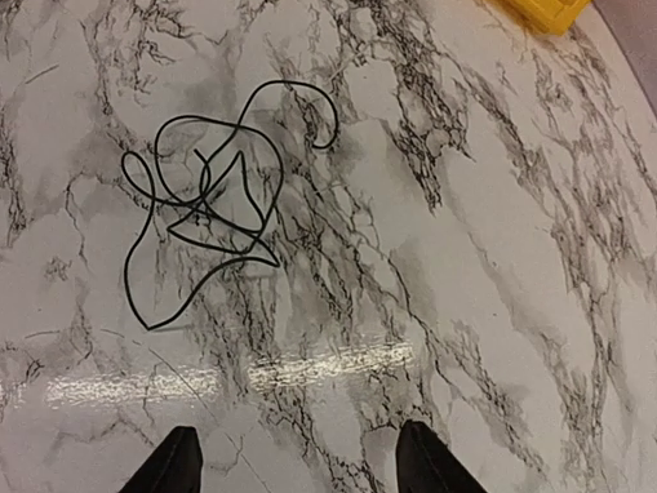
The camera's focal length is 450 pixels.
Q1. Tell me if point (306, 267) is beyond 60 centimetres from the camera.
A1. no

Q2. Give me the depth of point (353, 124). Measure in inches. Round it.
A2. Around 12 inches.

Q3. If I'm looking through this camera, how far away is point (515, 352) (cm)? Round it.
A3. Somewhere near 27 centimetres.

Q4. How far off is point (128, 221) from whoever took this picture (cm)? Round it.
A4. It's 24 centimetres away.

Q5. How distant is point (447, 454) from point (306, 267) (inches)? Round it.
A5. Roughly 7 inches.

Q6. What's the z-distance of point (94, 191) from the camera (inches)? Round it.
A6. That's 10 inches.

